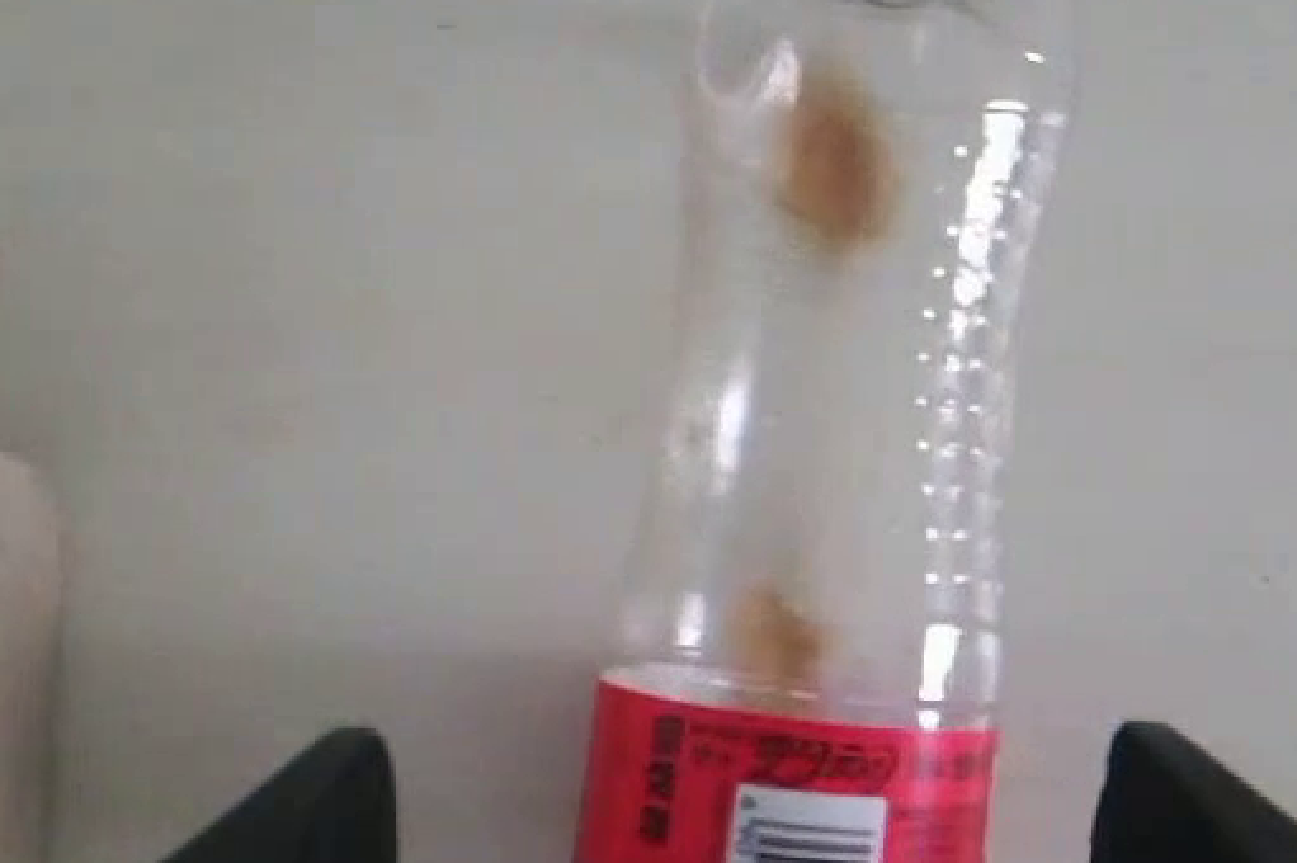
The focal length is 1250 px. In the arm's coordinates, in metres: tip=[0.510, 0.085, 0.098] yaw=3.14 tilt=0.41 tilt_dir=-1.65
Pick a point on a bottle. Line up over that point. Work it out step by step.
Bottle: at (813, 686)
Spot straight below the gripper: (736, 739)
Gap right in the picture ≈ 0.016 m
Gap up in the picture ≈ 0.001 m
Picture right, in the arm's axes = (cos(yaw), sin(yaw)) = (cos(3.14), sin(3.14)) = (-1.000, 0.002)
Picture up, in the arm's axes = (-sin(yaw), cos(yaw)) = (-0.002, -1.000)
Move = gap right × picture right + gap up × picture up = 0.016 × (-1.000, 0.002) + 0.001 × (-0.002, -1.000) = (-0.016, -0.001) m
Target = tip + move = (0.510, 0.085) + (-0.016, -0.001) = (0.494, 0.084) m
Length of the move = √((-0.016)² + (-0.001)²) = 0.016 m
Lined up to begin with (within 0.02 m)? 0.016 < 0.02, so yes
